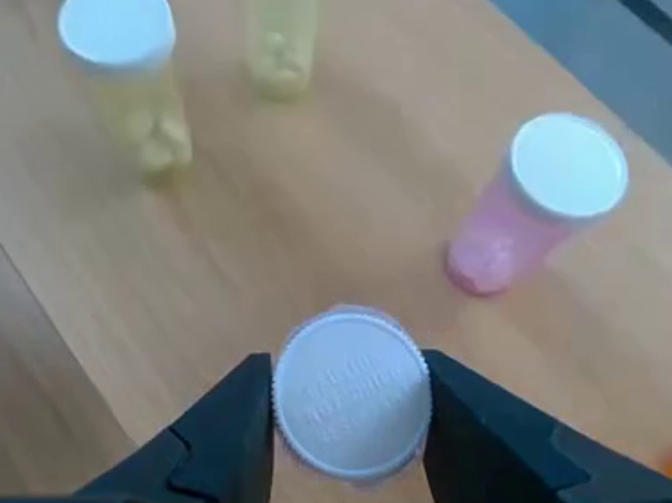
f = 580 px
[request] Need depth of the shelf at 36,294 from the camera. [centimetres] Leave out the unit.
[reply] 17.4
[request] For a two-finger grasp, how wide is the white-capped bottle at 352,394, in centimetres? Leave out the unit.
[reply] 2.5
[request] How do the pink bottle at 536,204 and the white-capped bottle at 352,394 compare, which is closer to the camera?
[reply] white-capped bottle
